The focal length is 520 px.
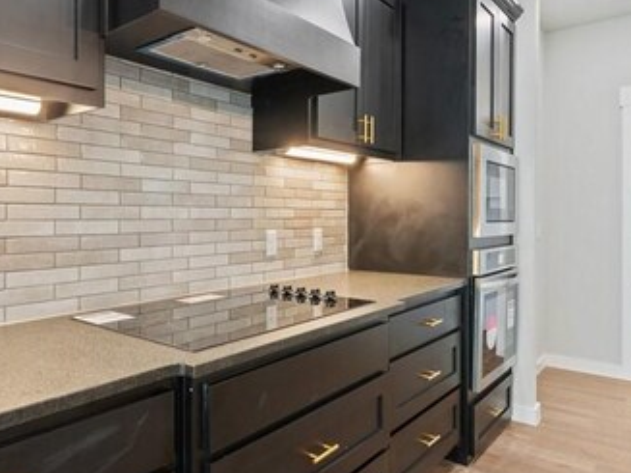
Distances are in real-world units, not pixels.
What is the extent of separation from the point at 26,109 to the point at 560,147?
4511 millimetres

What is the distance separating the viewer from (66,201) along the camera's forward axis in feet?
4.94

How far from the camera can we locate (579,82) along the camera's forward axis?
481 cm

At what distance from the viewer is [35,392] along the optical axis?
85 centimetres

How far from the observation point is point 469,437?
9.35 ft

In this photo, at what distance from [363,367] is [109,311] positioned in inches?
34.1

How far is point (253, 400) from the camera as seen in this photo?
130cm

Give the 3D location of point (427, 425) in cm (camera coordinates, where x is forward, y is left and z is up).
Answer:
(242, -44, -81)

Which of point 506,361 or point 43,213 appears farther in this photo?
point 506,361

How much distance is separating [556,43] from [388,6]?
2.67 metres

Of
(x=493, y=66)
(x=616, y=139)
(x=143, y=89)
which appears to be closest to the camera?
(x=143, y=89)

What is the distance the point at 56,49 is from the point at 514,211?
2936mm

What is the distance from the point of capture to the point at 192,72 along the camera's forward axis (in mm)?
1873

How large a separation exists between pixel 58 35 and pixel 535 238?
3.21 metres

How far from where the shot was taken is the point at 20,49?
104 centimetres

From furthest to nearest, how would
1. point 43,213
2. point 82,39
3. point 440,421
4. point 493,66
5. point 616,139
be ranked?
point 616,139 → point 493,66 → point 440,421 → point 43,213 → point 82,39

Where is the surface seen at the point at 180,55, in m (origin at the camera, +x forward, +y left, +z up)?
(1.59, 0.44, 0.58)

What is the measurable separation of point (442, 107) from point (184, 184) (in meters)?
1.52

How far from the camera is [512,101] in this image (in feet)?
11.5

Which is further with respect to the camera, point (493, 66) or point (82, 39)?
point (493, 66)

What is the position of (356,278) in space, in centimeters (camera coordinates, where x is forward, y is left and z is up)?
(269, -17, -21)

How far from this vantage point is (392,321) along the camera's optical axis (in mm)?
2047
